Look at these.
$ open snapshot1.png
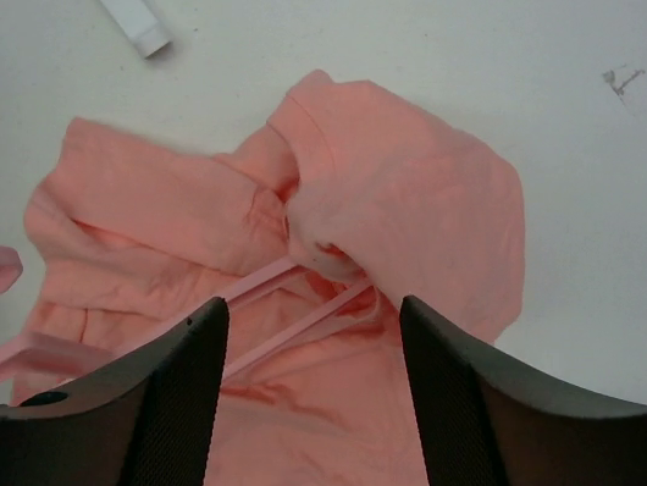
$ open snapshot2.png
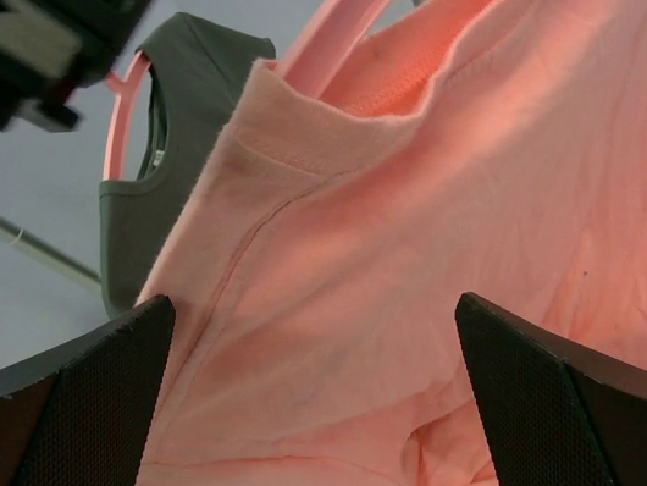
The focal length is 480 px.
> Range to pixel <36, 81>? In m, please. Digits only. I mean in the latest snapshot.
0.061
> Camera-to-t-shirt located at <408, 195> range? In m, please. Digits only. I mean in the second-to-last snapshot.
0.265
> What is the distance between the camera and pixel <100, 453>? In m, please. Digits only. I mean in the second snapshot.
0.102
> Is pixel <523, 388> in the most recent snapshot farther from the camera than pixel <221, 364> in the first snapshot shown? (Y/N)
N
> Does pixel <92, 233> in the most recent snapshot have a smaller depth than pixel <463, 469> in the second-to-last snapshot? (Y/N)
N
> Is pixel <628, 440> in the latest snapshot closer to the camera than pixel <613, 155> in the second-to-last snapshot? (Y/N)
Y
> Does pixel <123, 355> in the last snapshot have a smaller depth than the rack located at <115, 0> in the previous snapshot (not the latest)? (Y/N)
Y
